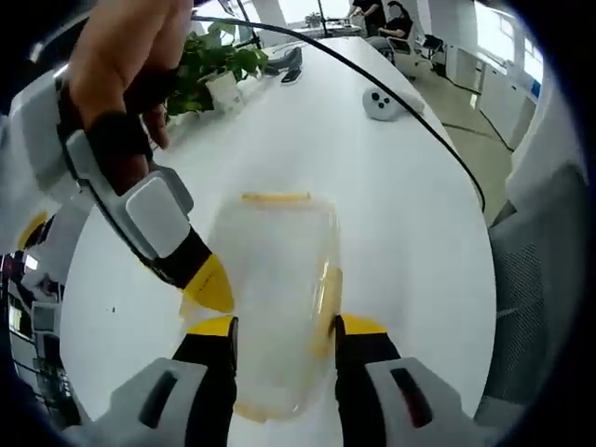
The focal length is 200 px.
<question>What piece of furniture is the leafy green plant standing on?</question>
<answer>The white table.</answer>
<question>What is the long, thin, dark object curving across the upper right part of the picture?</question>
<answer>It is a black cable.</answer>
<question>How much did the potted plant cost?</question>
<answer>The photo can't show what the plant cost, so I can't tell.</answer>
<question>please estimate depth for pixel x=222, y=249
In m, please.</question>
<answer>0.242 m, roughly.</answer>
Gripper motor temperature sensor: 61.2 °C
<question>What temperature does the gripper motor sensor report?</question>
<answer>The gripper motor sensor reports 61.2 °C.</answer>
